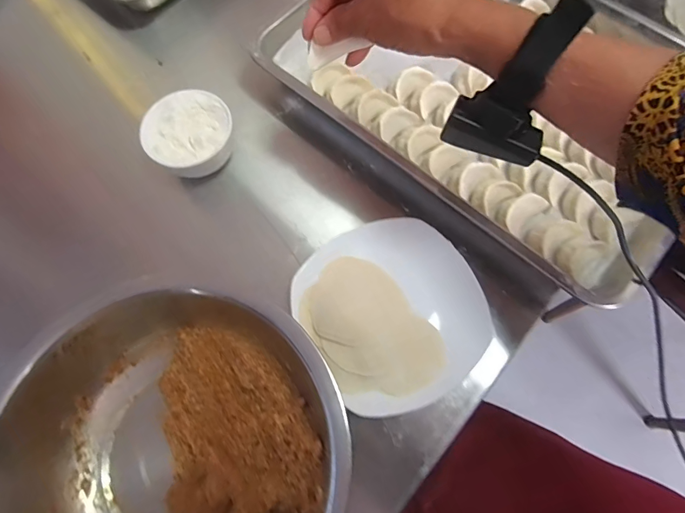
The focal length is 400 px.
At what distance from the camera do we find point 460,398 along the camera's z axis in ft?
1.249

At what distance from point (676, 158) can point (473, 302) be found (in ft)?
0.693

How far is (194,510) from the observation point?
32.8 centimetres

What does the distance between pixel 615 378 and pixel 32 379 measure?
1.158m

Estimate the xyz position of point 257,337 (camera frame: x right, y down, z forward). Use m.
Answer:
(-0.080, 0.077, 0.378)

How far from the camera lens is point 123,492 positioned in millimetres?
371

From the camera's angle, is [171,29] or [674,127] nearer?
[674,127]

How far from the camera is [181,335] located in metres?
0.384

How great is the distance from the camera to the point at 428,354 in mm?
388

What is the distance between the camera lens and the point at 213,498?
0.318 m

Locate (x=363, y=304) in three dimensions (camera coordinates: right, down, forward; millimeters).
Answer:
(21, 48, 395)

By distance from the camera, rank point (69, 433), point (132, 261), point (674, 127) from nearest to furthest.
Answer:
1. point (674, 127)
2. point (69, 433)
3. point (132, 261)

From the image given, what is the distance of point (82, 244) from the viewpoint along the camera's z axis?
958mm

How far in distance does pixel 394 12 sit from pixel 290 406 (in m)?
0.324

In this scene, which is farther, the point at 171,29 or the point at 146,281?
the point at 146,281

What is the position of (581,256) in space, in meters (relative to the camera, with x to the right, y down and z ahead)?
(0.240, 0.000, 0.400)

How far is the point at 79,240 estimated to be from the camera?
37.78 inches

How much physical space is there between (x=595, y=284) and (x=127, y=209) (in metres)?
1.030

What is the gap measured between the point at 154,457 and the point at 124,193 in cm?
80.5

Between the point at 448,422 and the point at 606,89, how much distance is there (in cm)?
29.6

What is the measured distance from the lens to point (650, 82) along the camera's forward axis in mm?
220

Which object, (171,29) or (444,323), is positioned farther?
(171,29)

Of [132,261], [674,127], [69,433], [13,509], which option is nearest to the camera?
[674,127]
